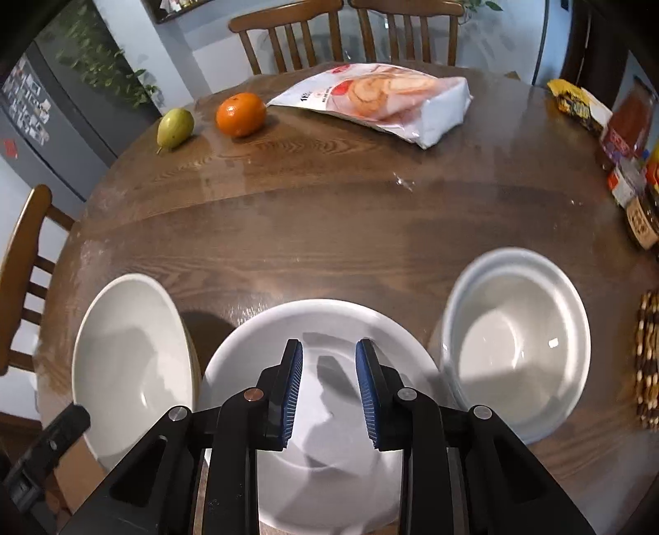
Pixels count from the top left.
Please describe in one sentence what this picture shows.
The picture shows a black two-fingered gripper over a brown wooden table that holds white dishes, two pieces of fruit, a plastic food bag and several jars and packets, with wooden chairs around it.

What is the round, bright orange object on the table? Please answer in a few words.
An orange citrus fruit.

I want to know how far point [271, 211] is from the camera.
around 20.5 cm

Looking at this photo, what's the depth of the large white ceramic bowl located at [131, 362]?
around 15.5 cm

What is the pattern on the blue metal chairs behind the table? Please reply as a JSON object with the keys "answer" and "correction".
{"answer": null, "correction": "The chairs behind the table are not blue metal; they are brown wooden chairs with slatted backs."}

